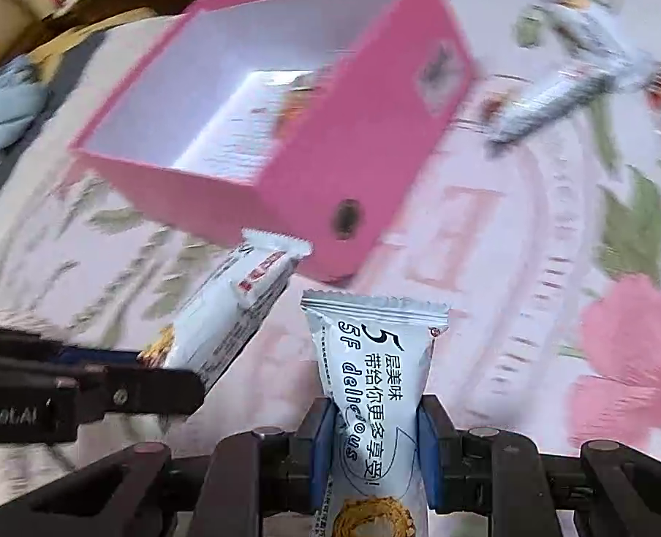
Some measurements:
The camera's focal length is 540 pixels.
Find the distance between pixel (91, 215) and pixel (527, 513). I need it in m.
about 0.628 meters
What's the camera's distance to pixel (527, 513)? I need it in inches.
about 2.7 inches
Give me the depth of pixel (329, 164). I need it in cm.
about 31.4 centimeters
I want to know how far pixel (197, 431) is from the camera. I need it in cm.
about 34.5 centimeters
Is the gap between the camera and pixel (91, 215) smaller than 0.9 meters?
yes
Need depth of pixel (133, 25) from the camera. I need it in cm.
about 96.8 centimeters
